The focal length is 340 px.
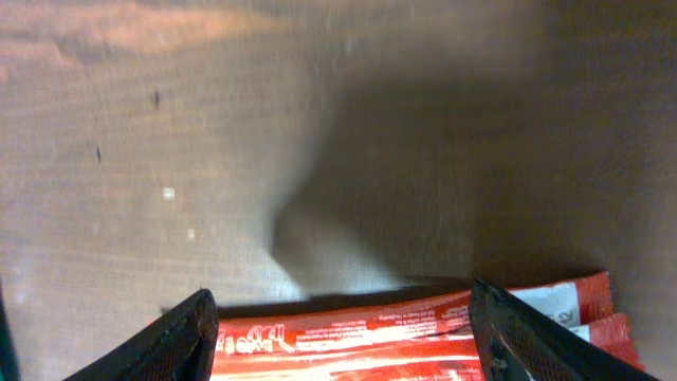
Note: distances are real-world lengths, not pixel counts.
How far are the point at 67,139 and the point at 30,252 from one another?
0.062m

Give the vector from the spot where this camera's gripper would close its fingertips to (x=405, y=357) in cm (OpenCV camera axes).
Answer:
(2.1, 1.5, 0.7)

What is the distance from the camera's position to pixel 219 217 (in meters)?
0.123

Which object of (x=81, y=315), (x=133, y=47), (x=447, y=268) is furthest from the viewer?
(x=81, y=315)

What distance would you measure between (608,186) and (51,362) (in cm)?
23.7

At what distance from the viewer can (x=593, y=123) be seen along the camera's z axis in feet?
0.277

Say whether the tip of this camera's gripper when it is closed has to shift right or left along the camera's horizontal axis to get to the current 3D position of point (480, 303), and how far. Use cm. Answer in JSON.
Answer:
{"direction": "right", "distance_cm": 3.7}

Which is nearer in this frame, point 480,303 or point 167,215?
point 480,303

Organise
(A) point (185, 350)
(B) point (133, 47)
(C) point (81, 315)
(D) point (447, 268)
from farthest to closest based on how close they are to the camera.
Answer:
(C) point (81, 315) > (B) point (133, 47) > (D) point (447, 268) > (A) point (185, 350)

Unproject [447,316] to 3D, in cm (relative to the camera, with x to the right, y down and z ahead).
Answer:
(3.2, 3.7, 9.8)

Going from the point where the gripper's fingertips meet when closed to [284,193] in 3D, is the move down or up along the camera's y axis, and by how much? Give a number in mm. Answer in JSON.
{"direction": "up", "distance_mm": 33}

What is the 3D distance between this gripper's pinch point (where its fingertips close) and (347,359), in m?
0.023

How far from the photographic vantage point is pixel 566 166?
88 millimetres

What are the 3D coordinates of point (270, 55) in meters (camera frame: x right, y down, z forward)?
(-0.021, -0.043, 0.110)

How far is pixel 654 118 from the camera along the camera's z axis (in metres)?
0.081

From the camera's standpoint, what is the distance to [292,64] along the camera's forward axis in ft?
0.353

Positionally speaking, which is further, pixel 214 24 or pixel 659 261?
pixel 214 24

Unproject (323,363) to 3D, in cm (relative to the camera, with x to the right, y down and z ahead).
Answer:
(-0.4, 5.6, 11.0)

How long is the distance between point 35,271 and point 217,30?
0.475ft

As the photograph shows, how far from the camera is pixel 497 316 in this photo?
0.076 metres

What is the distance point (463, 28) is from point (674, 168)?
2.39 inches

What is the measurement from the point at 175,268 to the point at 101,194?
4.6 cm

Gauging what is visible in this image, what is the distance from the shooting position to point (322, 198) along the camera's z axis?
0.361 feet

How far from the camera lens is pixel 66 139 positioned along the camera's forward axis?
0.143 metres

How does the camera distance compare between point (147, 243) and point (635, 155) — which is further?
point (147, 243)

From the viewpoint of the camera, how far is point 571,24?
0.274 feet
